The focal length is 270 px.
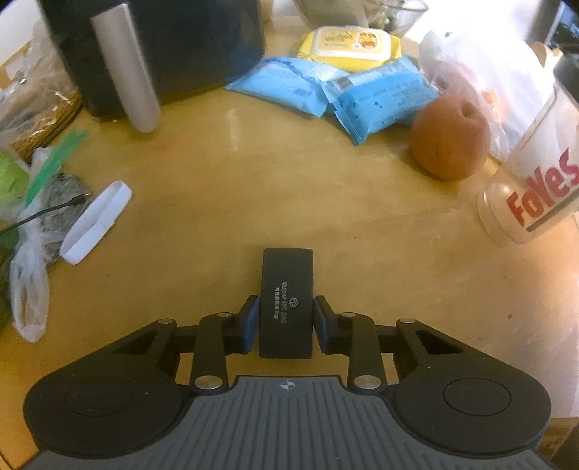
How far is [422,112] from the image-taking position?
19.4 cm

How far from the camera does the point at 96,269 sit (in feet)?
0.619

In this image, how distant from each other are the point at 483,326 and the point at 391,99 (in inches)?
8.70

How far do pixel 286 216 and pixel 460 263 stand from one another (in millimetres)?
149

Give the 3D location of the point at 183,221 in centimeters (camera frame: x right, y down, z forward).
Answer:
(-8.4, -1.6, 20.6)

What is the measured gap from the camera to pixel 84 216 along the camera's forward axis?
19.5 cm

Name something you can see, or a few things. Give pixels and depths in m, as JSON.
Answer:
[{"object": "yellow wipes pack", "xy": [349, 45], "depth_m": 0.258}, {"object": "brown round fruit", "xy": [449, 139], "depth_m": 0.180}, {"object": "flat black box", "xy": [287, 289], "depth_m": 0.153}, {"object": "wooden table", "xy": [290, 203], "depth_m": 0.211}, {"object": "white lid", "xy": [96, 222], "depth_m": 0.197}]

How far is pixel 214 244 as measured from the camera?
0.197 metres

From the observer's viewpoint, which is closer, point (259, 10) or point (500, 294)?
point (500, 294)

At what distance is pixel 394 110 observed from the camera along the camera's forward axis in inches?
8.79

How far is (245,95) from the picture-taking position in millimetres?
270

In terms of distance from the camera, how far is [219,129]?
0.247 metres

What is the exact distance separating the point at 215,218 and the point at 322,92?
16.3cm

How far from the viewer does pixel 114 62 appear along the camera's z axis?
0.149 meters

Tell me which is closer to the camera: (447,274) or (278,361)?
(278,361)

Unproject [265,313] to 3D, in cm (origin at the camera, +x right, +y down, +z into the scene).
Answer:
(-1.2, 4.1, 14.8)

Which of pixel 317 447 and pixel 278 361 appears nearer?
pixel 317 447

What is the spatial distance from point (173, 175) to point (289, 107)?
0.138m
